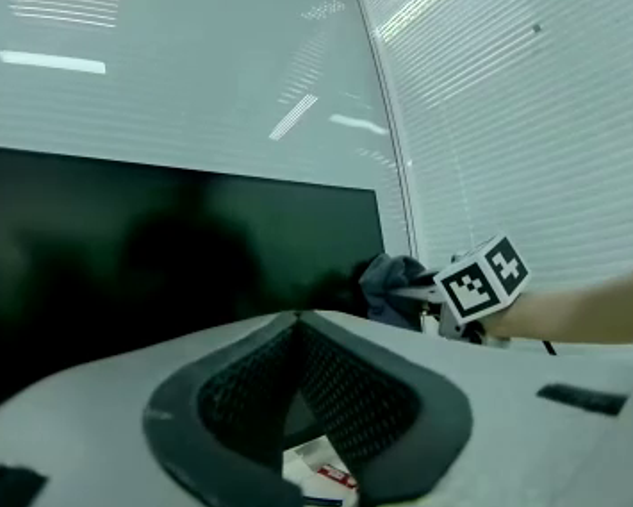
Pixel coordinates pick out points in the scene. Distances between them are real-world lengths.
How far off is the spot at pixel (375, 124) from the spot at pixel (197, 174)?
0.665 meters.
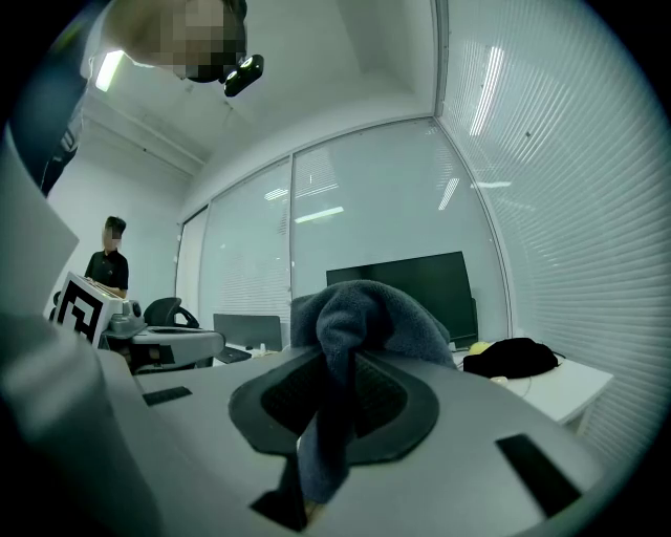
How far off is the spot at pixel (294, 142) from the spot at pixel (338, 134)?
0.464 meters.
